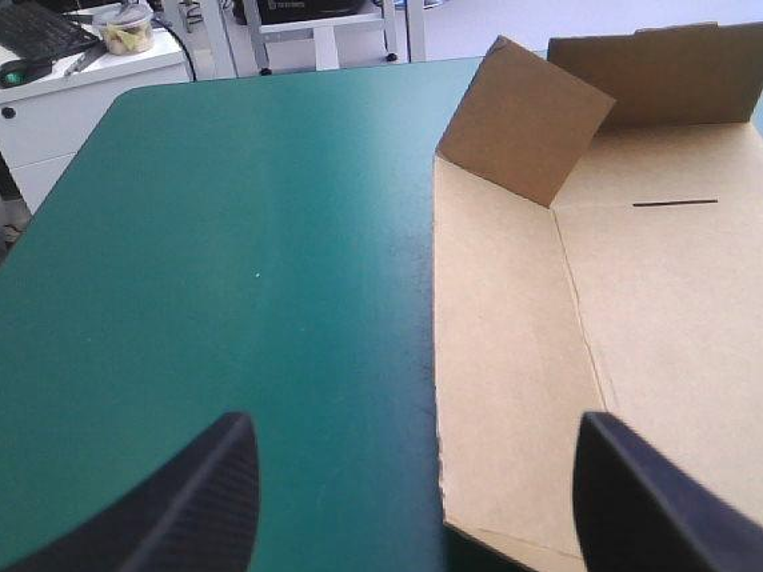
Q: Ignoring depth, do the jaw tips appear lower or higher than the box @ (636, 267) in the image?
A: Lower.
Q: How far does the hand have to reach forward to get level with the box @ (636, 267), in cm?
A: Approx. 30.4 centimeters.
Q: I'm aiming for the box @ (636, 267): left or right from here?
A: right
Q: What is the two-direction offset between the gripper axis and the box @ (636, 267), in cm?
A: Right: 14.4 centimeters / down: 6.8 centimeters.
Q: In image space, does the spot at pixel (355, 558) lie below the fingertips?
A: Yes.
